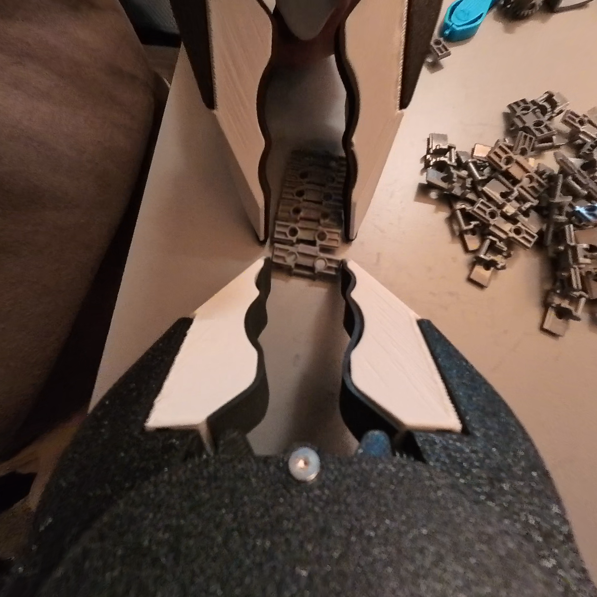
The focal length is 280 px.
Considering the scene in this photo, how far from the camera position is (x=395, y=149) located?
172mm

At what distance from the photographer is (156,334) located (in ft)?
0.50

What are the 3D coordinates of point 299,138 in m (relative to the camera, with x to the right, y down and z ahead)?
(0.001, -0.105, 0.174)

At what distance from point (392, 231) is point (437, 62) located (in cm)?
13.7

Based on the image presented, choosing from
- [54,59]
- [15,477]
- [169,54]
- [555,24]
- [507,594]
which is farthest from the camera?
[15,477]

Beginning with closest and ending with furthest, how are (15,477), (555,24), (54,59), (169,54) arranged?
(54,59)
(555,24)
(169,54)
(15,477)

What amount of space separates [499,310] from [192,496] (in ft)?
0.55

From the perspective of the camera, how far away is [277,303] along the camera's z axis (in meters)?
0.15

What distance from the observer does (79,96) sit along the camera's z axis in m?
0.14

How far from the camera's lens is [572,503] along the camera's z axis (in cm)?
13.1

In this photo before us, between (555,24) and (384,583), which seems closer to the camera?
(384,583)

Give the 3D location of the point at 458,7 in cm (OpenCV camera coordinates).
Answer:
(11.4, -20.8, 18.2)

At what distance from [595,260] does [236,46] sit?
20.5 cm

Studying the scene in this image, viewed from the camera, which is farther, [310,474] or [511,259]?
[511,259]

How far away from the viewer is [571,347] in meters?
0.14

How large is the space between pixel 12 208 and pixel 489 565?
0.18 meters

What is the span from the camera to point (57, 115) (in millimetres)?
129

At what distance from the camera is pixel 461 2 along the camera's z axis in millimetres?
183

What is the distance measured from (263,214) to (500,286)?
0.14 m

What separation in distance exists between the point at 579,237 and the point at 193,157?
0.23 meters

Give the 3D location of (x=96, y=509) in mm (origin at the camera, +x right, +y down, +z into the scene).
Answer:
(-36, 37, 53)

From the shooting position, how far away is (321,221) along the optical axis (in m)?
0.15
